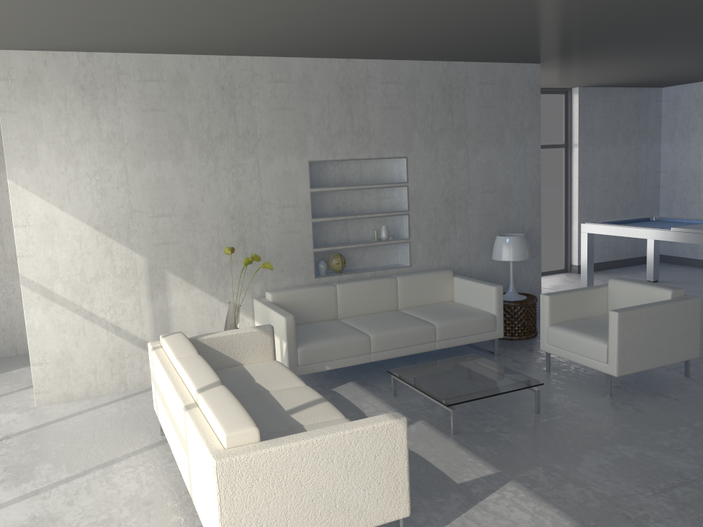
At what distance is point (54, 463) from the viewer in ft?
12.2

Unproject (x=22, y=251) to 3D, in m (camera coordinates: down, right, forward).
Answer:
(-0.08, -2.31, 4.50)

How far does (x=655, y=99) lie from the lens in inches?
356

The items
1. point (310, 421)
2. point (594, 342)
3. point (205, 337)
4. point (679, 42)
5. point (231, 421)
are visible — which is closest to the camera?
point (231, 421)

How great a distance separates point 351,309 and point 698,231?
3.49 meters

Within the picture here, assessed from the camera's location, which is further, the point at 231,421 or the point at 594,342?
the point at 594,342

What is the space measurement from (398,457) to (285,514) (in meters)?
0.50

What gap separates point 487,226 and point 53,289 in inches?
149

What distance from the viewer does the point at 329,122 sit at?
5.33m

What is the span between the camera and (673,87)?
8898 mm

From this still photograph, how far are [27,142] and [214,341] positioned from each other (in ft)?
6.38

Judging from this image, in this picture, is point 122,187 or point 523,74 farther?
point 523,74

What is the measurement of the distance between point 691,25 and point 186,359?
417 cm

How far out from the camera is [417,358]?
535cm

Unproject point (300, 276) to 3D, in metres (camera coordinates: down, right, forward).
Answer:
(0.11, -0.43, 5.38)

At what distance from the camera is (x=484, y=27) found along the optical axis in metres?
4.33

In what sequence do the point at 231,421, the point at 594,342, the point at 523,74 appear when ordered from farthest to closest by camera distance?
the point at 523,74
the point at 594,342
the point at 231,421

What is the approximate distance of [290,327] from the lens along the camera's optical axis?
451cm

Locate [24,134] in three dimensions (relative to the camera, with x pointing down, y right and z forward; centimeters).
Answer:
(-89, -226, 442)

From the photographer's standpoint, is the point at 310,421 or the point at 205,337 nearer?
the point at 310,421

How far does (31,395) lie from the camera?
4896 millimetres

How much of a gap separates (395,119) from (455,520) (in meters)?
3.59

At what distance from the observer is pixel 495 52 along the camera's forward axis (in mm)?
5359
